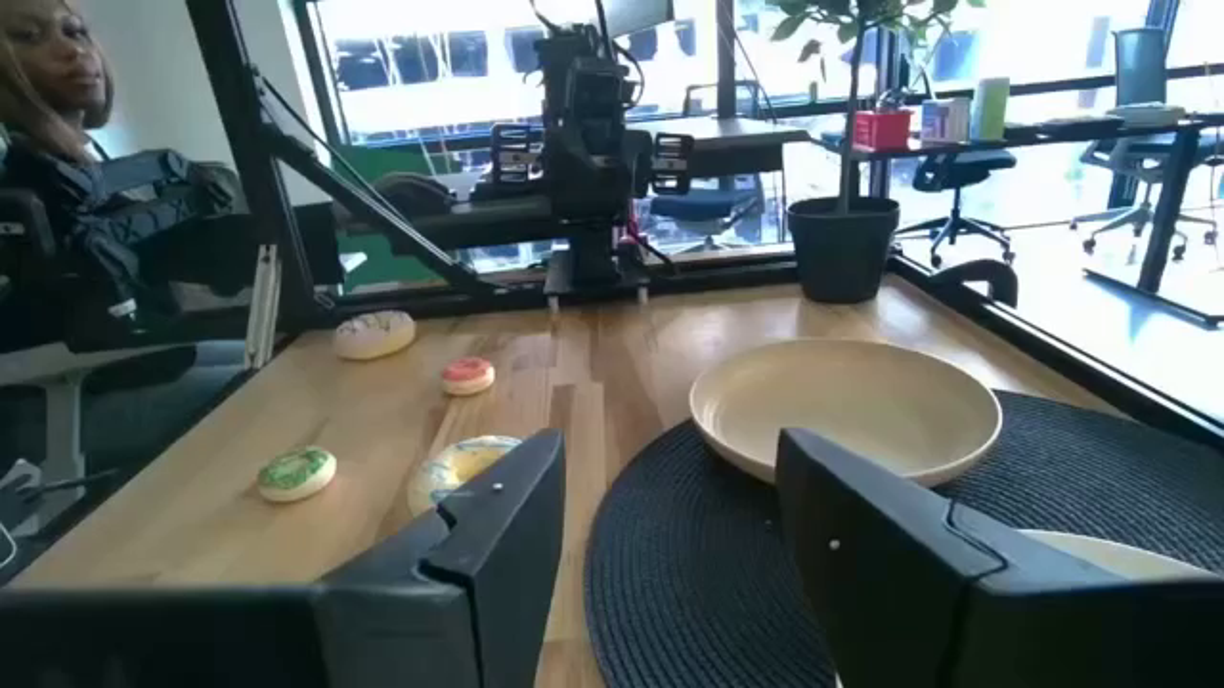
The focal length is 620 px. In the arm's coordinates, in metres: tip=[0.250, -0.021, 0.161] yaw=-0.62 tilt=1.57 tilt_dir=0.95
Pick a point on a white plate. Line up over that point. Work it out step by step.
White plate: pixel (1154, 564)
Where the gripper would land: below the image
Error right in the image ≈ 0.214 m
Error up in the image ≈ 0.127 m
Image right, in the arm's axes = (cos(yaw), sin(yaw)) = (cos(-0.62), sin(-0.62)) = (0.814, -0.581)
Image up, in the arm's axes = (-sin(yaw), cos(yaw)) = (0.581, 0.814)
Move = error right * image right + error up * image up = 0.214 * (0.814, -0.581) + 0.127 * (0.581, 0.814) = (0.248, -0.021) m
Target = tip + move = (0.250, -0.021) + (0.248, -0.021) = (0.498, -0.042) m
Length of the move = sqrt(0.248^2 + (-0.021)^2) = 0.249 m
Lined up before moving (within 0.02 m)? 0.249 >= 0.02, so no
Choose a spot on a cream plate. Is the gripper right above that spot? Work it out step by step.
Cream plate: pixel (869, 392)
Where the gripper would land: below the image
Error right in the image ≈ 0.159 m
Error up in the image ≈ 0.323 m
Image right, in the arm's axes = (cos(yaw), sin(yaw)) = (cos(-0.62), sin(-0.62)) = (0.814, -0.581)
Image up, in the arm's axes = (-sin(yaw), cos(yaw)) = (0.581, 0.814)
Move = error right * image right + error up * image up = 0.159 * (0.814, -0.581) + 0.323 * (0.581, 0.814) = (0.317, 0.171) m
Target = tip + move = (0.250, -0.021) + (0.317, 0.171) = (0.567, 0.150) m
Length of the move = sqrt(0.317^2 + 0.171^2) = 0.360 m
Lined up (within 0.02 m)? 0.360 >= 0.02, so no
